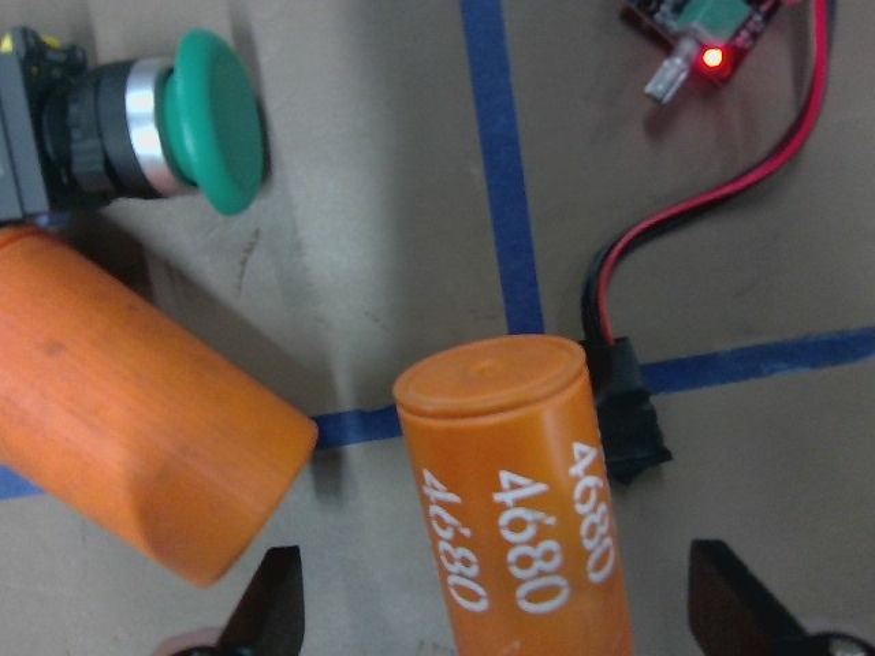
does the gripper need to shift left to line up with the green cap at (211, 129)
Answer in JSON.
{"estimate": true}

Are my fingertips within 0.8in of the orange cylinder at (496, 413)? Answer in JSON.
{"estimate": false}

